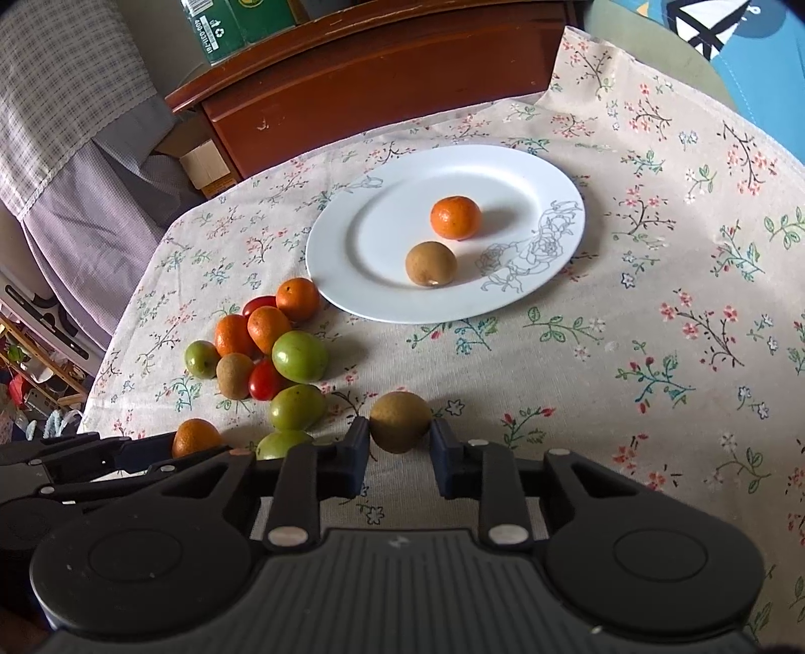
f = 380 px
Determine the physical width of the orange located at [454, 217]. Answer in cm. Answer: 3.4cm
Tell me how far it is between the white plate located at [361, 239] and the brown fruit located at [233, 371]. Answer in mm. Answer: 136mm
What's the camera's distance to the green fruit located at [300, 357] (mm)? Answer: 202mm
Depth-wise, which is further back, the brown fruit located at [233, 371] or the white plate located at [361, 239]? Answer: the white plate
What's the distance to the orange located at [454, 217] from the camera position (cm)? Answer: 22.9cm
